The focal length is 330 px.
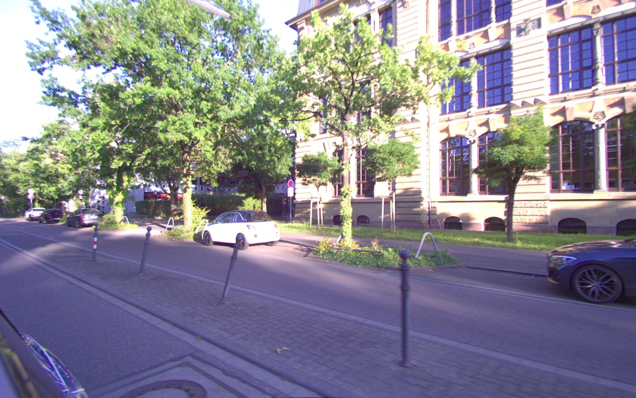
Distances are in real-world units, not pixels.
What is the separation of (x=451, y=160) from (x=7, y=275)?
20995mm

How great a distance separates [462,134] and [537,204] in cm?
544

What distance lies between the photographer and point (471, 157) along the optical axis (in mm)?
22514

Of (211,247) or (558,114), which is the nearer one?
(211,247)

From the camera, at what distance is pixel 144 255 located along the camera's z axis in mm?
10769

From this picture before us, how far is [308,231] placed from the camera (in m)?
19.5

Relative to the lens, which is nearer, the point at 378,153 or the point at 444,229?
the point at 378,153

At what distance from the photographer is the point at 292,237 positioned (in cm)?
1648

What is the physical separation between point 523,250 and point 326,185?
1124cm

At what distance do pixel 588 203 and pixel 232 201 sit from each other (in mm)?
26439

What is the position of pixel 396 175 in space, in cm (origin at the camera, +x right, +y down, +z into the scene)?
(399, -106, 1586)

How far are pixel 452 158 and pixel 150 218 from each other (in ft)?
116

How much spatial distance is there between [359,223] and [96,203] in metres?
48.7

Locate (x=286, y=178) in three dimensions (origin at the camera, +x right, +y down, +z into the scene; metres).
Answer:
(-1.90, -1.32, 23.19)

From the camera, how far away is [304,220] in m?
26.1

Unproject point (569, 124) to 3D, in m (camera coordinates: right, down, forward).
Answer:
(13.50, -3.73, 17.37)

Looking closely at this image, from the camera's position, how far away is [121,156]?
18425mm

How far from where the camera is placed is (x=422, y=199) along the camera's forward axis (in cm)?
1988

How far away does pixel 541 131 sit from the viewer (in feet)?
39.5

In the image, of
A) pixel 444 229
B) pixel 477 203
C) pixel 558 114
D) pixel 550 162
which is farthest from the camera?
pixel 444 229

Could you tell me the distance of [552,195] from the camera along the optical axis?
54.0ft

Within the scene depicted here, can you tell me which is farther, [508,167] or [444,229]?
[444,229]

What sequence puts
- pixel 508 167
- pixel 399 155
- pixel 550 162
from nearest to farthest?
pixel 550 162 < pixel 508 167 < pixel 399 155
